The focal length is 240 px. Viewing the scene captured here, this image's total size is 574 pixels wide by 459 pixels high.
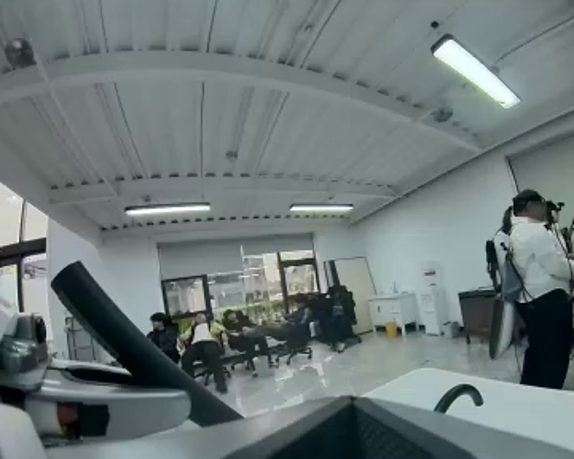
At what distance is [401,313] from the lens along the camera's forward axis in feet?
12.289

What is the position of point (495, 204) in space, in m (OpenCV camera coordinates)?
(2.762, -0.484, 2.554)

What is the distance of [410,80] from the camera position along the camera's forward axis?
1.900 m

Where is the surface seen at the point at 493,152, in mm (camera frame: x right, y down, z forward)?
(2748, -1256, 2604)

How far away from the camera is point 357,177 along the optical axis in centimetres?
382.5

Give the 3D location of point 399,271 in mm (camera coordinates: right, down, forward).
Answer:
(2143, 773, 4253)

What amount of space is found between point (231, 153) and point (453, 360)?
3.516 meters

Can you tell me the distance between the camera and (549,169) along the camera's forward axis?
1.947 metres

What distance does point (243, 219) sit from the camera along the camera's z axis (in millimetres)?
5176

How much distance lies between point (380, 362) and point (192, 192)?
3527 mm

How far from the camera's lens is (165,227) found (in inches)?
188.89

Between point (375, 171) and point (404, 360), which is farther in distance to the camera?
point (375, 171)

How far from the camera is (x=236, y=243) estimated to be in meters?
5.110

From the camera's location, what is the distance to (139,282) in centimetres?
446.6

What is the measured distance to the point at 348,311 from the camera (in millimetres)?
4069

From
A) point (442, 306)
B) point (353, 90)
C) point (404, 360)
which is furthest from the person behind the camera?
point (442, 306)

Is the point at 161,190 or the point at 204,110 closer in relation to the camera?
the point at 204,110

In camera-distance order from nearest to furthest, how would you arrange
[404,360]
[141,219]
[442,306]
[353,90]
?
[353,90], [404,360], [442,306], [141,219]

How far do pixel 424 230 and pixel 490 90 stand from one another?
265.0 centimetres

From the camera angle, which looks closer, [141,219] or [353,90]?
[353,90]

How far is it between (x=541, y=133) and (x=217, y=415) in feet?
12.764

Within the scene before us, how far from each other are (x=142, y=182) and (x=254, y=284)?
106.60 inches

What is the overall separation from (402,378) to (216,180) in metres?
3.177
